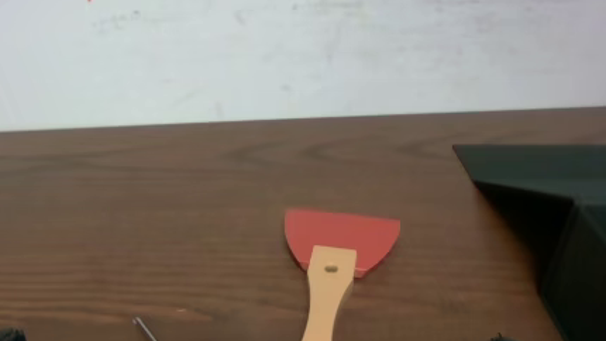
[request] I want to know how far the scraper at [329, 293] is from the camera. Measure in cm. No need to be exact. Number only.
[reply] 31
[request] I want to know how far the surface at [30, 271] is from the camera. Measure in cm. No need to be exact. Number only.
[reply] 35
[request] I want to know how far the surface at [333, 147] is from the camera. Measure in cm. No need to be exact. Number only.
[reply] 55
